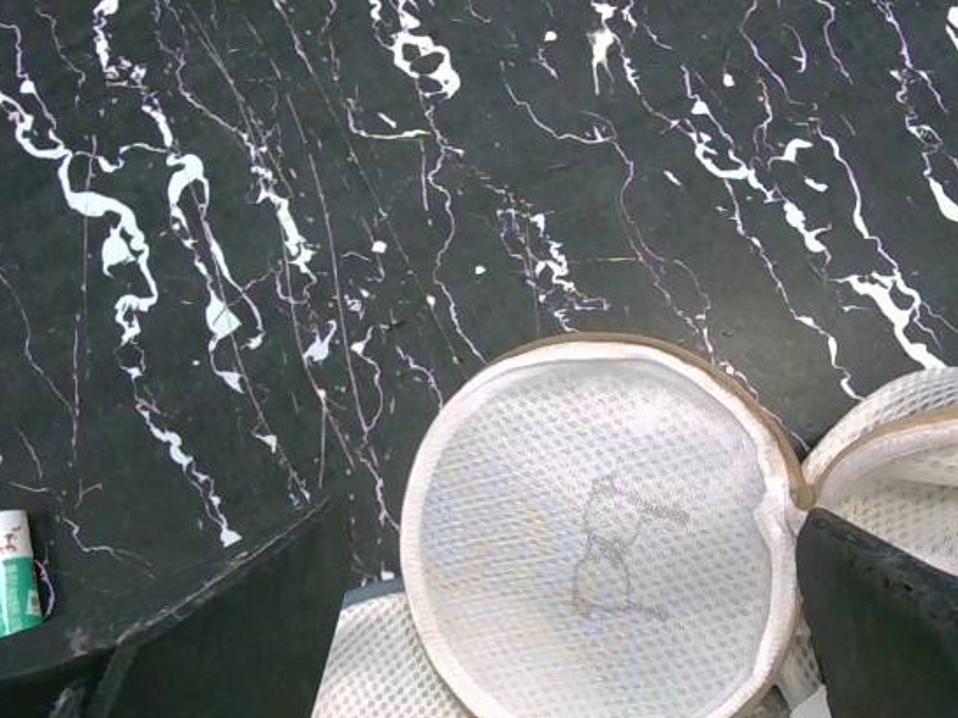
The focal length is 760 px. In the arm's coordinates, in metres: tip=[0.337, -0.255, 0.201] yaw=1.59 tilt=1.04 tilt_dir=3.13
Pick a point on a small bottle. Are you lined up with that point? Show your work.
Small bottle: at (0, 527)
Where the gripper would land, going straight down: (562, 541)
Gap right in the picture ≈ -0.237 m
Gap up in the picture ≈ 0.006 m
Picture right, in the arm's axes = (cos(yaw), sin(yaw)) = (cos(1.59), sin(1.59)) = (-0.019, 1.000)
Picture up, in the arm's axes = (-sin(yaw), cos(yaw)) = (-1.000, -0.019)
Move = gap right × picture right + gap up × picture up = -0.237 × (-0.019, 1.000) + 0.006 × (-1.000, -0.019) = (-0.001, -0.237) m
New position = tip + move = (0.337, -0.255) + (-0.001, -0.237) = (0.336, -0.492) m
Length of the move = √((-0.001)² + (-0.237)²) = 0.237 m
Lined up (within 0.02 m)? 0.237 ≥ 0.02, so no
